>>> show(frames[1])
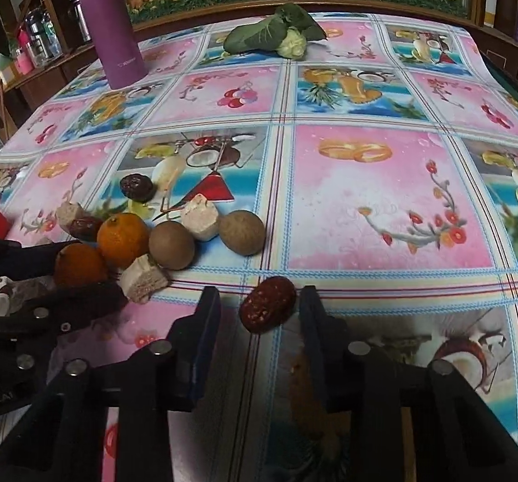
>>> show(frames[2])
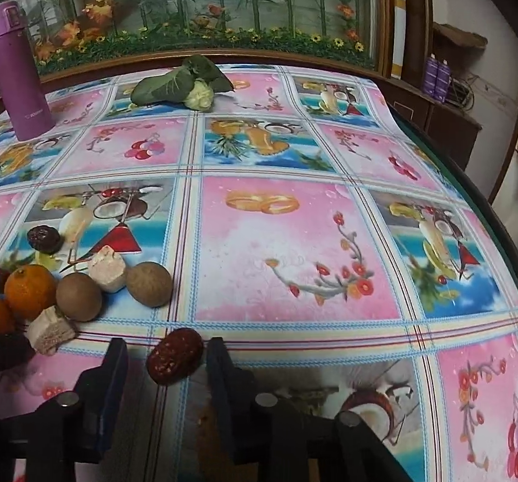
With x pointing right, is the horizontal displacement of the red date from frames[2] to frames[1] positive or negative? Positive.
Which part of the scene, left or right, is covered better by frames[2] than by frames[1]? Right.
